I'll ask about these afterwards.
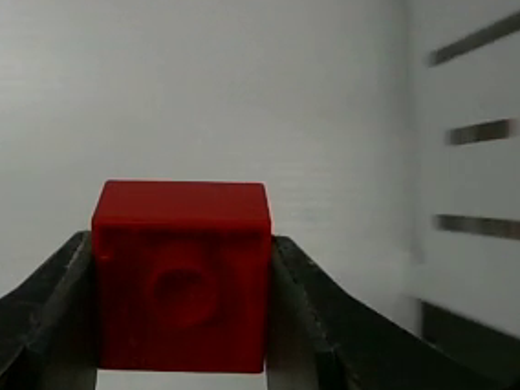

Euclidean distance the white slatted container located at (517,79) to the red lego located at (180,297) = 5 in
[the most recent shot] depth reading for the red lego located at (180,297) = 5 in
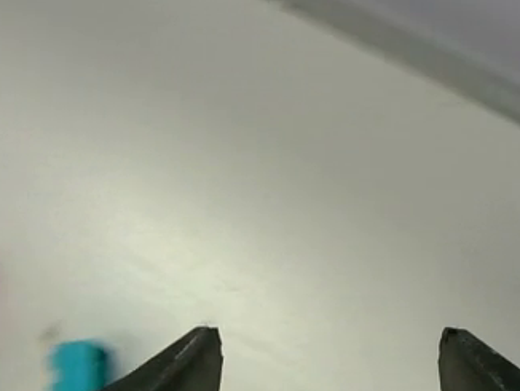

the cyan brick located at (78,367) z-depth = 13 in
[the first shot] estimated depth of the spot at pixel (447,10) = 11 in
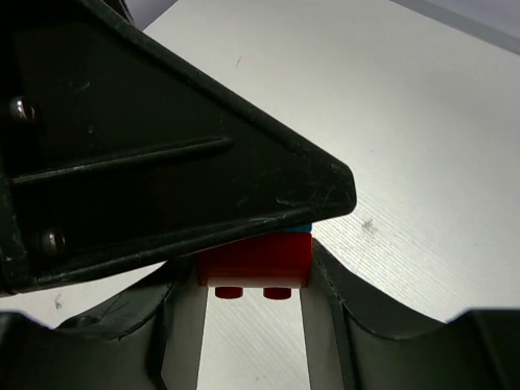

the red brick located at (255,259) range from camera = 5 in
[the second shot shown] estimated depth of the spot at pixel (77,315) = 14 in
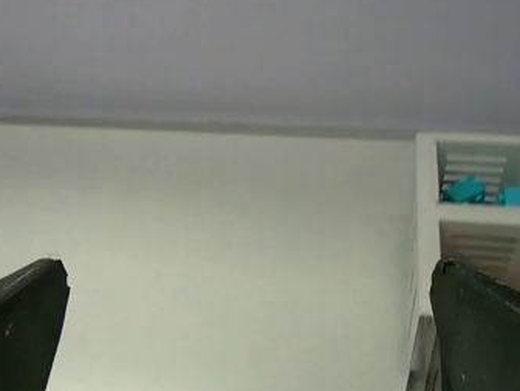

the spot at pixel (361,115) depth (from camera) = 30 in
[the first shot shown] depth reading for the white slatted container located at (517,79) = 9 in
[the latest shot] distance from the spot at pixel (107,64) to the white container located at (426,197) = 18 in
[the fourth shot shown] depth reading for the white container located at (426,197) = 19 in
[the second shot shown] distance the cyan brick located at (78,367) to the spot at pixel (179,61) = 8 in
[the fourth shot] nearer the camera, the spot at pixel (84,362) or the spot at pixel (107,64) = The spot at pixel (84,362)
